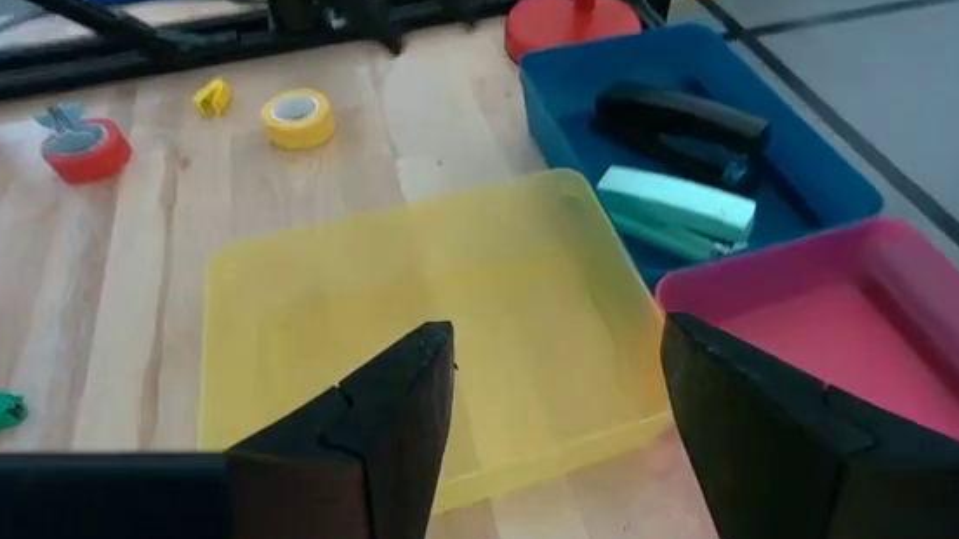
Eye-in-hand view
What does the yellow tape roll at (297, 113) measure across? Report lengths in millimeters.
60 millimeters

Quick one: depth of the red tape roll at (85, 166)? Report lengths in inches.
18.9 inches

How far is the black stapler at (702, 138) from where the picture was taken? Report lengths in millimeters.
448 millimeters

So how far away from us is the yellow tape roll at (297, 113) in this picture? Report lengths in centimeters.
51.5 centimeters

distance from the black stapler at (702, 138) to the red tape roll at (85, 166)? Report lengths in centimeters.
51.8 centimeters

